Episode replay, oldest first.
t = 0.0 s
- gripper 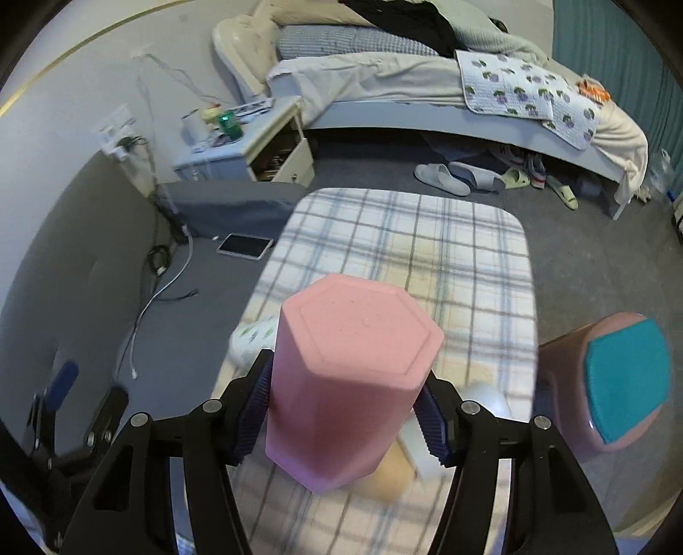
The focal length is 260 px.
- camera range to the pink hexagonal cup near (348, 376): 0.072 meters
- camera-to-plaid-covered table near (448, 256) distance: 0.347 meters
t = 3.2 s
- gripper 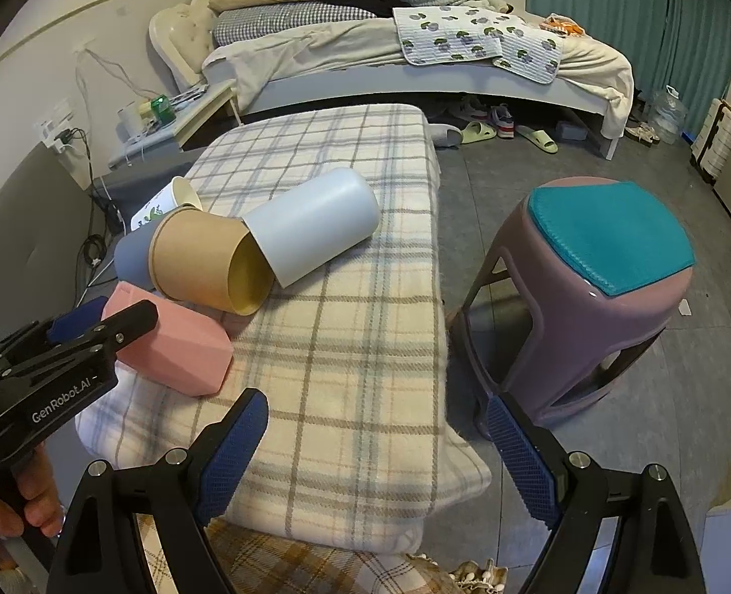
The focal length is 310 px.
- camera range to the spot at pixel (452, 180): 1.098 meters
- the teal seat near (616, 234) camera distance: 0.308 meters
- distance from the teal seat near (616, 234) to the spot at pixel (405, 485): 0.394 meters
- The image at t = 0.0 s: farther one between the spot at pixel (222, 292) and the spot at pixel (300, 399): the spot at pixel (222, 292)
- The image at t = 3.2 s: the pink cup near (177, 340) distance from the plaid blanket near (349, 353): 0.123 meters
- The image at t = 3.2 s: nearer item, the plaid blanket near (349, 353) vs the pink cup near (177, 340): the pink cup
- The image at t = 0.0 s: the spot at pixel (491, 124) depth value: 0.821 meters
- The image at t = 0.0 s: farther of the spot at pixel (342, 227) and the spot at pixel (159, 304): the spot at pixel (159, 304)
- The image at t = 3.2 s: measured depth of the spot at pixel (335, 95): 1.117 meters
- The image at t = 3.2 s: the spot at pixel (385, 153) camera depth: 0.369 meters
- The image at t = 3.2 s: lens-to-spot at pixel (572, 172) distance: 1.081 meters
